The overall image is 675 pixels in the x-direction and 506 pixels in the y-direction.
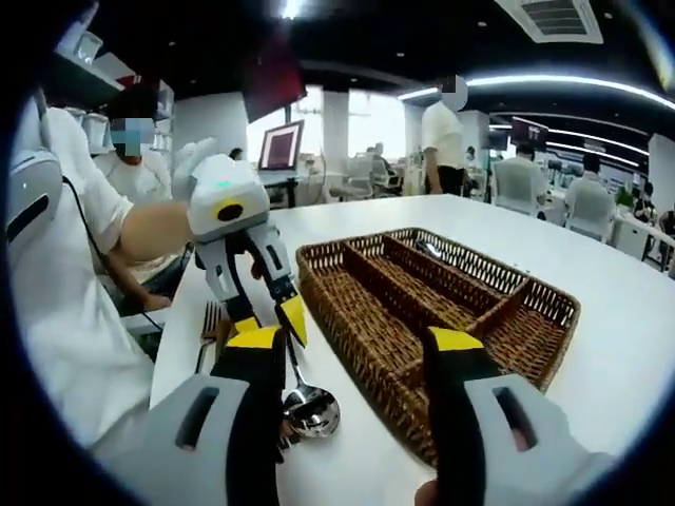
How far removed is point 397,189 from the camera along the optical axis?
13.379ft

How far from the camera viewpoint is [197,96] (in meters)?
2.744

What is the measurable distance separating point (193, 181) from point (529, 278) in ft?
1.317

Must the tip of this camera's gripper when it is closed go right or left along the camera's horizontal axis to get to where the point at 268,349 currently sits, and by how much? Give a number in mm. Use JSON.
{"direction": "left", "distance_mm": 48}

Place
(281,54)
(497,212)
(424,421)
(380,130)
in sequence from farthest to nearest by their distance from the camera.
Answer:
(380,130) → (497,212) → (281,54) → (424,421)

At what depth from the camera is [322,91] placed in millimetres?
3779

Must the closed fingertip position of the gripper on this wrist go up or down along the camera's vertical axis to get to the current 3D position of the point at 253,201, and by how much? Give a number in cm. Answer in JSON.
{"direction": "up", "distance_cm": 8.4}

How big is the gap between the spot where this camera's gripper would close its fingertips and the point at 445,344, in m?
0.052

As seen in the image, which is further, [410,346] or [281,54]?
[281,54]

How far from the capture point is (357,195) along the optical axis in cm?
275.2

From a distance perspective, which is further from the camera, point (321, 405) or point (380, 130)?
point (380, 130)

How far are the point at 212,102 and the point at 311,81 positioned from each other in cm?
199.1

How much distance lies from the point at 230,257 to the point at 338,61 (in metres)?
4.249

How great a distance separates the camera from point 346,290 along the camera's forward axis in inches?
12.41

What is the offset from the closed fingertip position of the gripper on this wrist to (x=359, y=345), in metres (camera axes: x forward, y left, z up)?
(0.044, 0.004, -0.034)

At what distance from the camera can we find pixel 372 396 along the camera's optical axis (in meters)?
0.157

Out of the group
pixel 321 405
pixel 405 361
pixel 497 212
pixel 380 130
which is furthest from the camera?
pixel 380 130

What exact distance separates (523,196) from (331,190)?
6.843 ft

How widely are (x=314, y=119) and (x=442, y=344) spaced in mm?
4589

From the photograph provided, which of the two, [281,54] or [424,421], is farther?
[281,54]

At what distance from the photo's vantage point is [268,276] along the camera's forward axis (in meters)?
0.200

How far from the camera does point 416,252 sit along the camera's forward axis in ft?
1.115

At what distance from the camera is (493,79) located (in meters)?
2.626

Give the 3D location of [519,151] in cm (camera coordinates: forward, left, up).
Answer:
(170.9, -177.5, 91.4)

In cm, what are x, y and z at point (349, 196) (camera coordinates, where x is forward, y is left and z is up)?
(272.6, 0.4, 51.6)

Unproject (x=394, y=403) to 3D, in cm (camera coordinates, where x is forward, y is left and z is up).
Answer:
(12.6, -3.2, -11.9)

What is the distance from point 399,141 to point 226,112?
3726 mm
